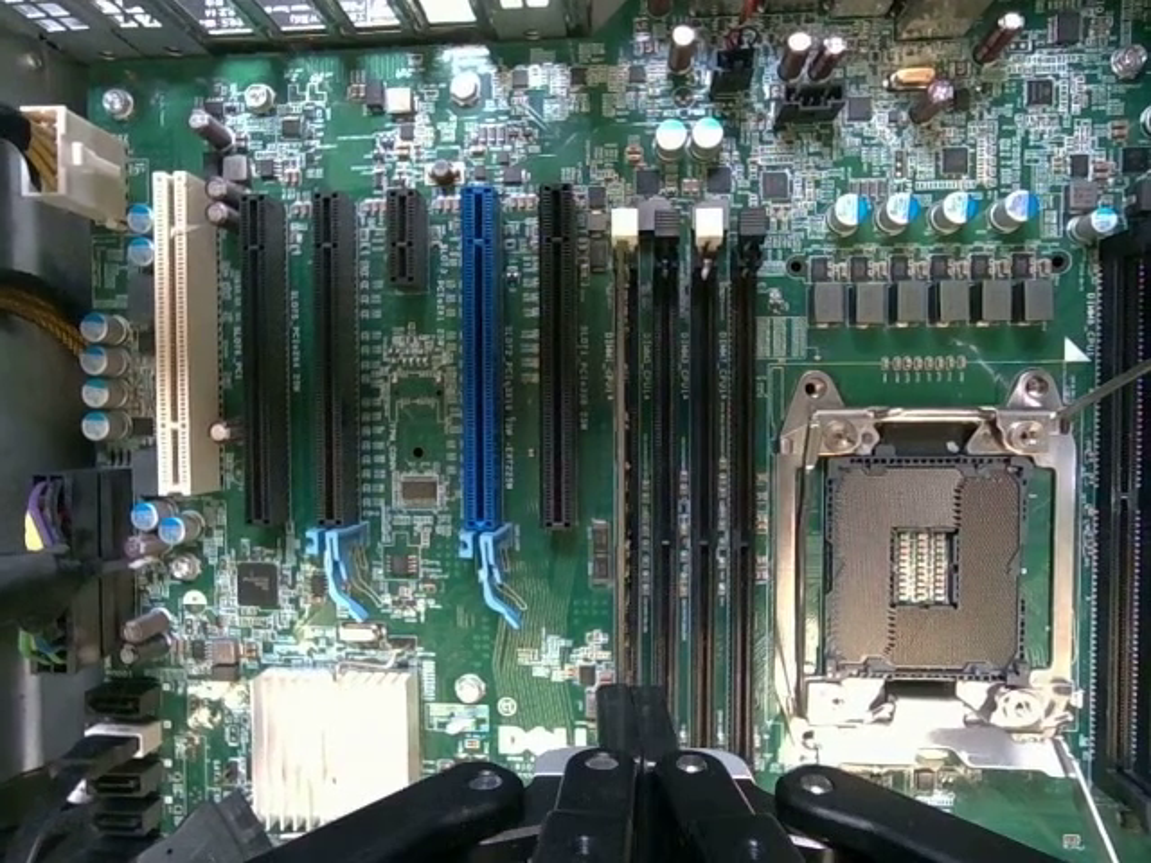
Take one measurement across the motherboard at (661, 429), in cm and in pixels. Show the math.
Actual span: about 27.5 cm
Edge pixels: (85, 429), (1123, 429)
Span in the image = 1123 - 85 = 1038 px
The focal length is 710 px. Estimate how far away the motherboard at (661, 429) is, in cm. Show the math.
Depth = focal length * actual span / span in the image = 710 * 27.5 / 1038 = 18.8 cm
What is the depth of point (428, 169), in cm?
19.4
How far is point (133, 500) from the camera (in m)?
0.202
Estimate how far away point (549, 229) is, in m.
0.184
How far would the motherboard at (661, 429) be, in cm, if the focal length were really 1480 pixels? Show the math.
Depth = focal length * actual span / span in the image = 1480 * 27.5 / 1038 = 39.2 cm
